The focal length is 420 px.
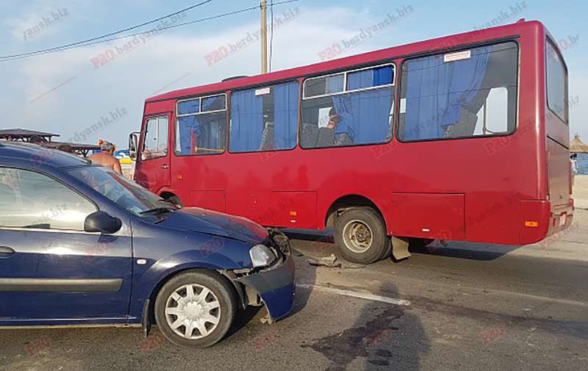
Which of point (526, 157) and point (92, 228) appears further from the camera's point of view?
point (526, 157)

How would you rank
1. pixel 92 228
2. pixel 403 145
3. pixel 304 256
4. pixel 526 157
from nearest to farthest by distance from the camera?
pixel 92 228
pixel 526 157
pixel 403 145
pixel 304 256

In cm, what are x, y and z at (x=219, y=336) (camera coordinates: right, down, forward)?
(-61, 123, 343)

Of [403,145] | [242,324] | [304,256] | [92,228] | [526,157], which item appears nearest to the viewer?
[92,228]

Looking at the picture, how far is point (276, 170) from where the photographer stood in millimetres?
7359

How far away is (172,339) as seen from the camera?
3441 mm

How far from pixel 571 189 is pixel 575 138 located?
20449 millimetres

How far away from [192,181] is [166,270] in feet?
17.9

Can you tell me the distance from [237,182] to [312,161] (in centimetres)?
176

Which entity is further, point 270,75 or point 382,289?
point 270,75

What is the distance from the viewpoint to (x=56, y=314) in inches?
131

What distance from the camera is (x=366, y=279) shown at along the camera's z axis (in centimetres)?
559

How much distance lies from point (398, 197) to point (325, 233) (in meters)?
3.82

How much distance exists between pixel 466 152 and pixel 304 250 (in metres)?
3.37

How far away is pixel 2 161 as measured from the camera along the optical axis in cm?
342

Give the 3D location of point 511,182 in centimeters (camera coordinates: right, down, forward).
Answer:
(263, -4, 510)

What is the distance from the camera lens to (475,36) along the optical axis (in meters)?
5.43

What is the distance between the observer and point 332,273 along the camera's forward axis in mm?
5906

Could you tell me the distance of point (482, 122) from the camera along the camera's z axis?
17.6 ft

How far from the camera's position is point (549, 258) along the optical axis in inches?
278

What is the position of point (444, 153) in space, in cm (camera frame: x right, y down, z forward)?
(199, -43, 560)

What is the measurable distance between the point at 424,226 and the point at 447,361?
2.70m
